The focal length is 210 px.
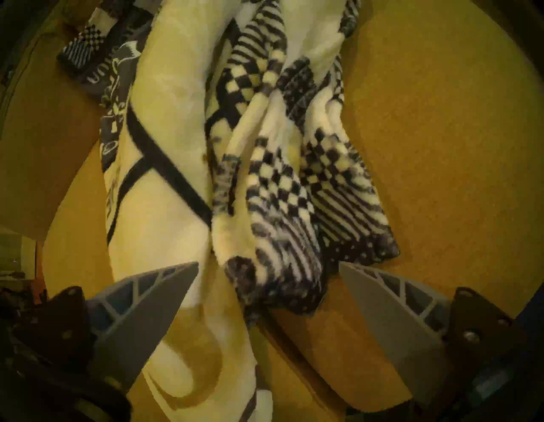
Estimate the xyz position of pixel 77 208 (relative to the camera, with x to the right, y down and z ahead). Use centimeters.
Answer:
(-38.4, -0.1, 36.1)

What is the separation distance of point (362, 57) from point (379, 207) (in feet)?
0.533

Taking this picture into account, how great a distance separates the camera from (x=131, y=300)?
2.87 inches

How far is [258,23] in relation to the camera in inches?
6.07

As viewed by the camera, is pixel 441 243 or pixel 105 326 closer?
pixel 105 326

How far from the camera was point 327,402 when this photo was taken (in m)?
0.231

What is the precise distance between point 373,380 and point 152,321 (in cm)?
24.7

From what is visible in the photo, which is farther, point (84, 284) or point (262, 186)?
point (84, 284)

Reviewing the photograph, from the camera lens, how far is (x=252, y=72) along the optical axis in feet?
0.515

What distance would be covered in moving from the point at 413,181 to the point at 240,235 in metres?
0.160

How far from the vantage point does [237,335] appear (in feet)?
0.533

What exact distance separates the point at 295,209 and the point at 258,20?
16.3cm

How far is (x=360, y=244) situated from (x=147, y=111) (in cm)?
19.0

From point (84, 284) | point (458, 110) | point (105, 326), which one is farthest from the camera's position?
point (84, 284)

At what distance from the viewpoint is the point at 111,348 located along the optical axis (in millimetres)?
52

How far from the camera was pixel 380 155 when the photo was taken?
0.185 metres

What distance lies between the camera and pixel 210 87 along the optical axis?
17.1 cm

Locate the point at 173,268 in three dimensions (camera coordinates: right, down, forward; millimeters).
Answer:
(-44, 28, 93)

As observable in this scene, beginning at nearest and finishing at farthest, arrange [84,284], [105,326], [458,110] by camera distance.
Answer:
[105,326] → [458,110] → [84,284]

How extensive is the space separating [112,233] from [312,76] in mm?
220

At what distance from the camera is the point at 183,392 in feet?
0.484

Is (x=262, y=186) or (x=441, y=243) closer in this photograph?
(x=262, y=186)

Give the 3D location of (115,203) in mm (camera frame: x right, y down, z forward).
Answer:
(-123, -4, 154)
